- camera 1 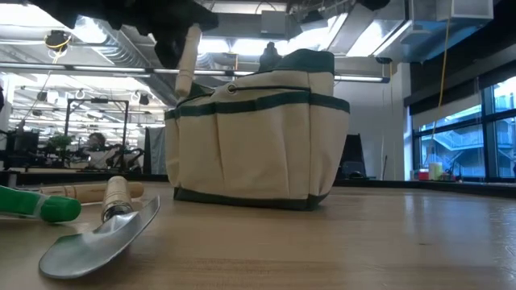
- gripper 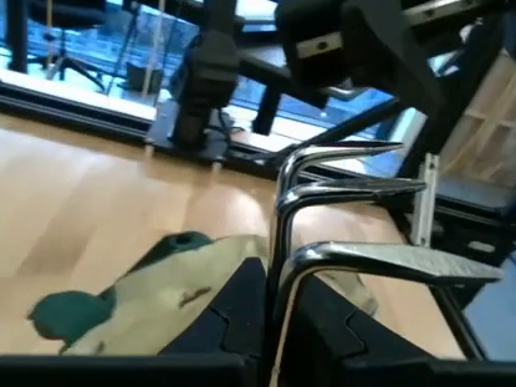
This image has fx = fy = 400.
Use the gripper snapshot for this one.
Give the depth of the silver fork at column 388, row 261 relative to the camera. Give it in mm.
~77 millimetres.

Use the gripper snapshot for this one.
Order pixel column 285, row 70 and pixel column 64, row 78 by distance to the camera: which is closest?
Pixel column 285, row 70.

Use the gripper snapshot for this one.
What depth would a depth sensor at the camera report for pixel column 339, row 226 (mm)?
~614 millimetres.

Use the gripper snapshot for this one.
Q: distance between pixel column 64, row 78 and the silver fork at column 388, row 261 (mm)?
~3095 millimetres.

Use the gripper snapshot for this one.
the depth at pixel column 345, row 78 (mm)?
~272 millimetres.

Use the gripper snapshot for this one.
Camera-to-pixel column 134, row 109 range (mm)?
~714 millimetres.

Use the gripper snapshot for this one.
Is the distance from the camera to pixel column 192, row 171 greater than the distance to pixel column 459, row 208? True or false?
False.

